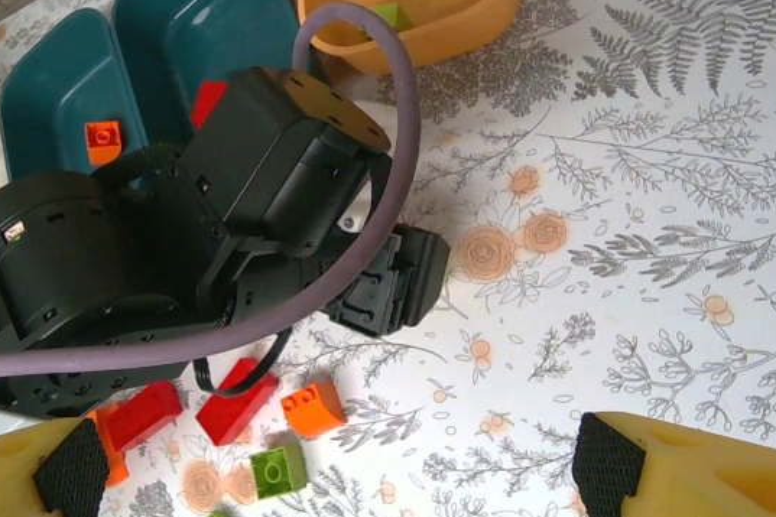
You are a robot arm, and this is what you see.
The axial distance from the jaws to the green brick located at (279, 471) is 22.8 centimeters.
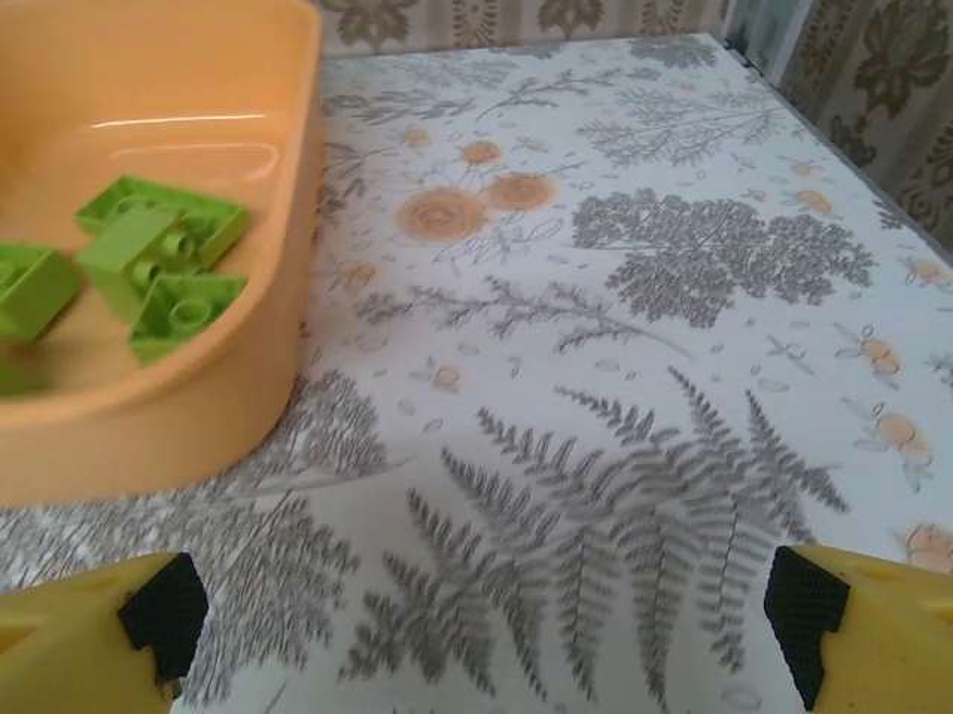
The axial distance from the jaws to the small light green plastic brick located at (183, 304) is 11.7 centimeters.
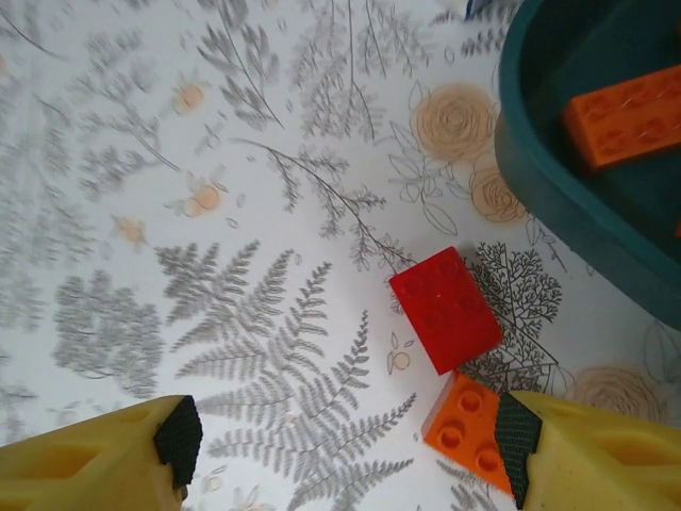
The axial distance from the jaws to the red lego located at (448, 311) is 7.6 centimeters.
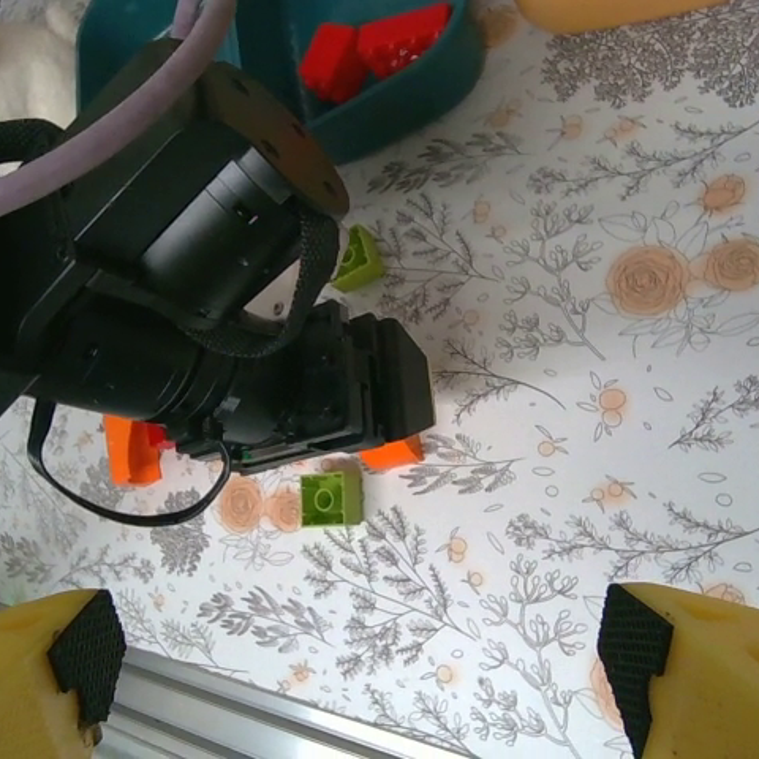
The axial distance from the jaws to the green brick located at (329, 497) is 24.4 centimeters.
